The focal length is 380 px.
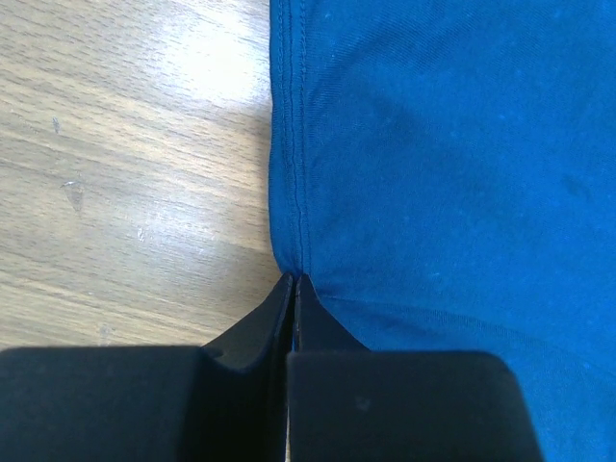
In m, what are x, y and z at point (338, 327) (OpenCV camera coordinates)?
(0.007, 0.022, 0.091)

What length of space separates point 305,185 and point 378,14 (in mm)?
63

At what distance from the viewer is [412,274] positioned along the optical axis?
150 mm

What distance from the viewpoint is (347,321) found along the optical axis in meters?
0.155

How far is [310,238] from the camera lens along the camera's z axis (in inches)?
5.72

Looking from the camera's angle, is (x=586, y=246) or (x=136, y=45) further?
(x=586, y=246)

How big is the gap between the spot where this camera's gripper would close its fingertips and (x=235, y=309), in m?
0.028

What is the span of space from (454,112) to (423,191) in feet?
0.099

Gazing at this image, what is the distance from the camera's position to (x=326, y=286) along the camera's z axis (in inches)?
5.90

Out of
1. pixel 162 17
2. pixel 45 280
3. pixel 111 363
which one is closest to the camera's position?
pixel 111 363

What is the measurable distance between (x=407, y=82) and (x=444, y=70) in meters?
0.014

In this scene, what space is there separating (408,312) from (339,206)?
0.174 ft

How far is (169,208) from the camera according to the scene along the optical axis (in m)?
0.142

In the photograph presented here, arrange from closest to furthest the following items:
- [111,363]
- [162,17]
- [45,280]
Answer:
[111,363] → [162,17] → [45,280]

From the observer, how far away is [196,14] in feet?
0.407

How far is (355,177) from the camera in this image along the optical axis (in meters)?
0.142

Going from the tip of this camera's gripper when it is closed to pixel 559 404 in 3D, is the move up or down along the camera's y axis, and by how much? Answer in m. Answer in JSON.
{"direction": "down", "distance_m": 0.061}

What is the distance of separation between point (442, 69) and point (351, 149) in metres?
0.042

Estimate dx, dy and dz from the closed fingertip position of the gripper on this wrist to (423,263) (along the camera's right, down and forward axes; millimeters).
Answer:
(51, -8, 0)

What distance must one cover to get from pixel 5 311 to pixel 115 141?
85 mm

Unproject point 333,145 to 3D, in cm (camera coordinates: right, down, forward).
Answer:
(0.8, -3.3, 13.8)

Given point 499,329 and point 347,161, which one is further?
point 499,329

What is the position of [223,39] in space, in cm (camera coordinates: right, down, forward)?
(-2.9, -6.6, 12.7)

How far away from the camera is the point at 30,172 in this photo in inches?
5.32

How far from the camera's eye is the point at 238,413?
2.01 inches

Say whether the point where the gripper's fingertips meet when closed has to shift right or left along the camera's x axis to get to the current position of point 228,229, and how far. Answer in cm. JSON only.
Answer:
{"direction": "left", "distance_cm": 2.5}

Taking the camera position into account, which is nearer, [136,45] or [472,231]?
[136,45]
